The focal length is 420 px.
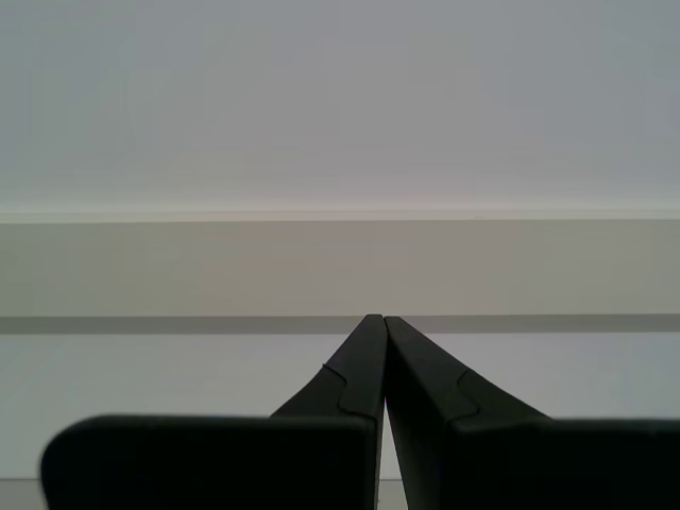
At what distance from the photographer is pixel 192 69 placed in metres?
0.36

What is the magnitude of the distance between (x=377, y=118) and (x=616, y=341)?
0.31 meters

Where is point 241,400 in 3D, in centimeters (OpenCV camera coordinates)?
(-10.1, 15.1, 42.8)

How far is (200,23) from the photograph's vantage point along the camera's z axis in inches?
13.72

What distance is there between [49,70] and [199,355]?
293 millimetres

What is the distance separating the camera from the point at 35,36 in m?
0.35

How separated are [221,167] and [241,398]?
23.3cm

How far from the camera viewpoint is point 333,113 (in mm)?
365

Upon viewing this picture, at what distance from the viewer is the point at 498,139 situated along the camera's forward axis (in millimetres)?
367

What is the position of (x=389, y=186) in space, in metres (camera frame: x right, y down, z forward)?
(0.045, -0.060, 0.381)

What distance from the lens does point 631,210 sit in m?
0.38

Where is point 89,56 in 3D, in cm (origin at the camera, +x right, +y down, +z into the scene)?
(-21.7, -17.0, 35.8)

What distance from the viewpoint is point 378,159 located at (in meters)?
0.38

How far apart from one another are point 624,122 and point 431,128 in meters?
0.17

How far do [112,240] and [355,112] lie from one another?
0.26 m

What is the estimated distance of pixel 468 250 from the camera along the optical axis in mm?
385

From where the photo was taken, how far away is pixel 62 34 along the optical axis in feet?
1.16

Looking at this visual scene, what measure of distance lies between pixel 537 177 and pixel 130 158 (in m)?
0.37
